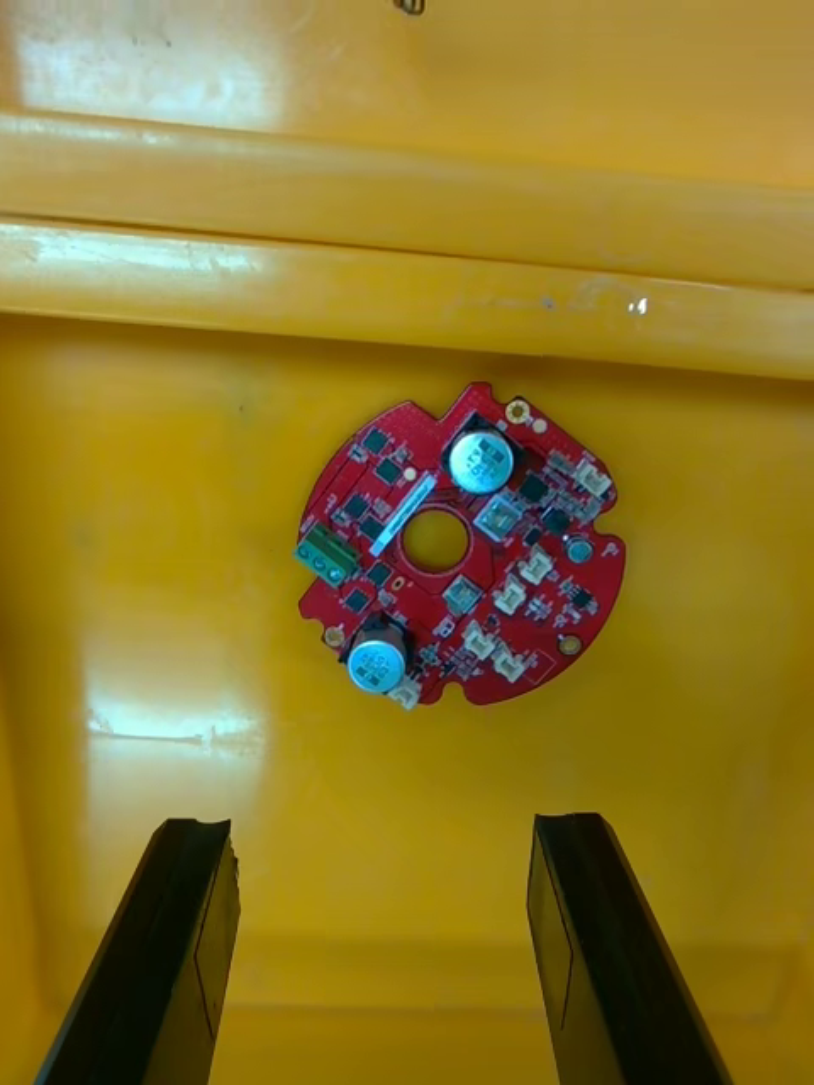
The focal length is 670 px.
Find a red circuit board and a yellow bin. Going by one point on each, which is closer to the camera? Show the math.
Red circuit board: pixel (567, 607), depth ≈ 19.3 cm
Yellow bin: pixel (195, 265), depth ≈ 11.0 cm
Comparison: 11.0 < 19.3
Answer: yellow bin
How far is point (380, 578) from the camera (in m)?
0.191
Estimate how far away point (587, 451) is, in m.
0.178
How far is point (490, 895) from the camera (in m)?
0.250
